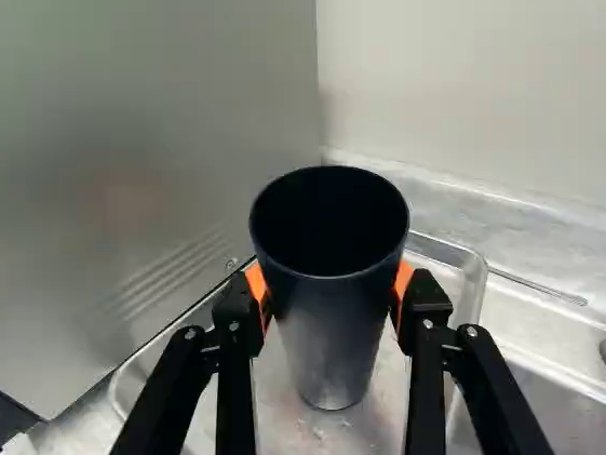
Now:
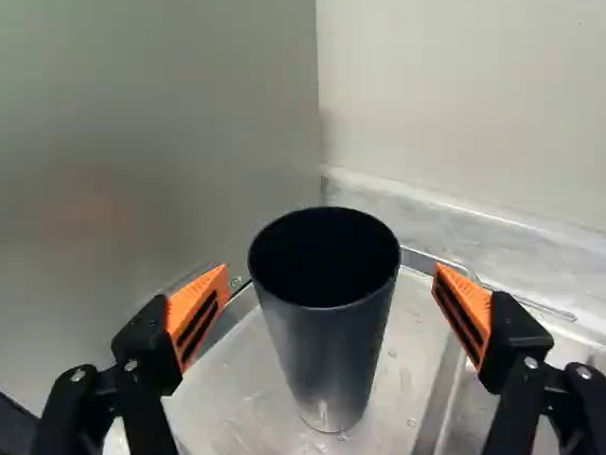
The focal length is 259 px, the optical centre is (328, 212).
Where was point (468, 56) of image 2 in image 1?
[476, 23]
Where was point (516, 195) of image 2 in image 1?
[526, 173]
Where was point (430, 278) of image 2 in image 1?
[434, 261]
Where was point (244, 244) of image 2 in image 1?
[240, 225]
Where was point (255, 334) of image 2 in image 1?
hidden
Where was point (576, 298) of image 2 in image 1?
[587, 281]
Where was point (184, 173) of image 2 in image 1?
[172, 143]
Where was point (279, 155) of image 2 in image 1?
[275, 130]
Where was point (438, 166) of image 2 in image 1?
[443, 145]
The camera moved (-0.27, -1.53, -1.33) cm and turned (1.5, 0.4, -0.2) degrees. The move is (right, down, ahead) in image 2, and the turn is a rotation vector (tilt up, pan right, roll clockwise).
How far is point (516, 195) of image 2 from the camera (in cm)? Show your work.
Match in image 1: (526, 173)
Lens distortion: small
With the camera's turn undone = (526, 173) rotated by (-1.5, -0.4, 0.2) degrees = (523, 181)
Disparity in y = 181 - 195 = -14 px
Pixels from centre = 181 - 212 = -31 px
Depth = (focal length * move down - pixels from centre * move ahead) / disparity = (259 * (-1.53) - (-31) * (-1.33)) / (-14) = (-396.27 - 41.23) / (-14) = -437.5 / (-14) = 31.2 cm
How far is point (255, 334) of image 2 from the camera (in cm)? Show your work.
Match in image 1: hidden, so can't triangulate
Depth ~ 29.2 cm
